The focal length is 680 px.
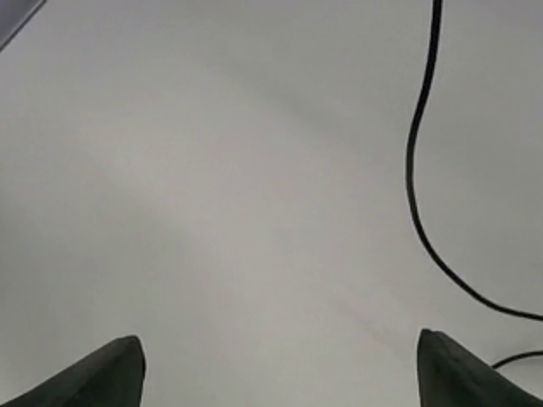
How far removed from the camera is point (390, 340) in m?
0.371

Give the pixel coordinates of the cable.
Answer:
(411,176)

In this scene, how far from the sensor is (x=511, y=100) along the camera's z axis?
0.407 m

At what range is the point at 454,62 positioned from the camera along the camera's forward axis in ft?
1.427

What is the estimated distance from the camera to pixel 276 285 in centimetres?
41.6

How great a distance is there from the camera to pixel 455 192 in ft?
1.294

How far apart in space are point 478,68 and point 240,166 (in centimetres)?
16.6

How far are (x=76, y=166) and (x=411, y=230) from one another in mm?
272

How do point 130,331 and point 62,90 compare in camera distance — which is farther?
point 62,90

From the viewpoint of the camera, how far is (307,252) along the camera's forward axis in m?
0.417

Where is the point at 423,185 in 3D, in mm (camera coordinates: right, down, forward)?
(91, -10, 406)

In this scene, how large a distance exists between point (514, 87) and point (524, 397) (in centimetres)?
34.3

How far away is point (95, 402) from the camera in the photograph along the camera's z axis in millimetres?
115

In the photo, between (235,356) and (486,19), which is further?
(486,19)

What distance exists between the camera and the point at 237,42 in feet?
1.713

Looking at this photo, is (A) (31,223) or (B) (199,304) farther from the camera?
(A) (31,223)

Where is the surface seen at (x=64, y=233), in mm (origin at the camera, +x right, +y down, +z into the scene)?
(-152, 23, 508)

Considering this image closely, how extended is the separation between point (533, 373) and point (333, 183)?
16.8 centimetres
